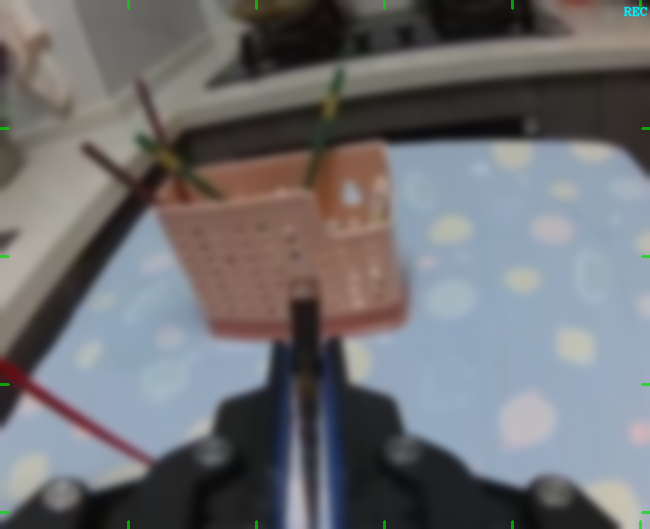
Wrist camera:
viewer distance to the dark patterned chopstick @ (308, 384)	12.1 cm
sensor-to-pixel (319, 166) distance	38.7 cm
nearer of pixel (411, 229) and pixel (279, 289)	Pixel (279, 289)
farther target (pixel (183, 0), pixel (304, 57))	Pixel (183, 0)
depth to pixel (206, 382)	40.7 cm
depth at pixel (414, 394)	35.4 cm
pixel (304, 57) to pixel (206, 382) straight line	76.0 cm
